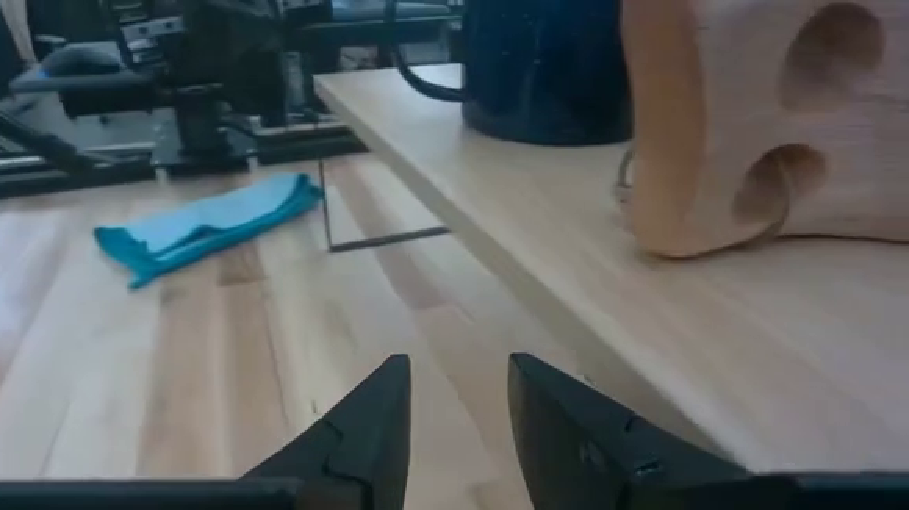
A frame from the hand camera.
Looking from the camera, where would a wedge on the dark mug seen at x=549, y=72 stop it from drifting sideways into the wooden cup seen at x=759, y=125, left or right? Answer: right
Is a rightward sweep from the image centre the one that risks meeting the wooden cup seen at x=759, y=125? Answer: yes
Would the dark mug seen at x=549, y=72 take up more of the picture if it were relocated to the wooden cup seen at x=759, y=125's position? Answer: yes
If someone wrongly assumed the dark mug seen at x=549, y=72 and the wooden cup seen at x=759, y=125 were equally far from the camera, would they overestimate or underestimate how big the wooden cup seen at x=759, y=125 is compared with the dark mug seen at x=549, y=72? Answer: overestimate
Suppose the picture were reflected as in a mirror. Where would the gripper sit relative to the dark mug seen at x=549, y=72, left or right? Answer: right
